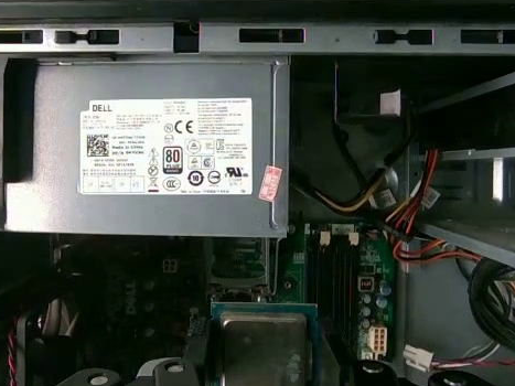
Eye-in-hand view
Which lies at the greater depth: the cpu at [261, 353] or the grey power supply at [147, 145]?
The farther one is the grey power supply.
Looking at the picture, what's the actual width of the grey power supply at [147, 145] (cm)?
Maybe 7.7 centimetres.
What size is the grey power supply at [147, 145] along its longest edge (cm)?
Estimated 11.5 centimetres.
